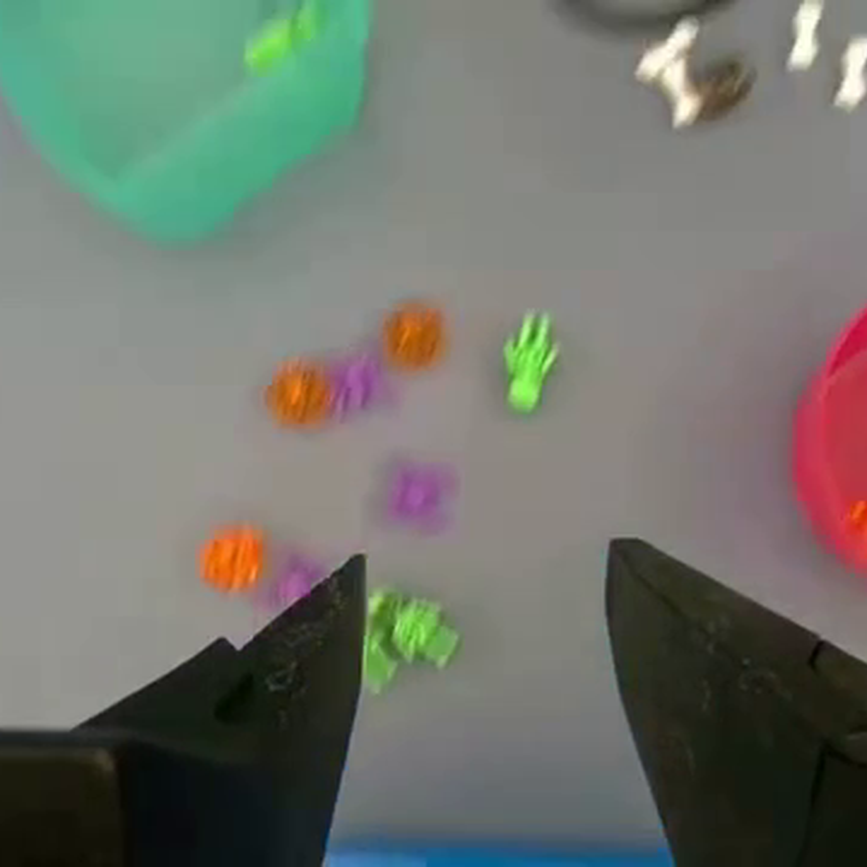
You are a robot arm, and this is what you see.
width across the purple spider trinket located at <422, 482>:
2.3 centimetres
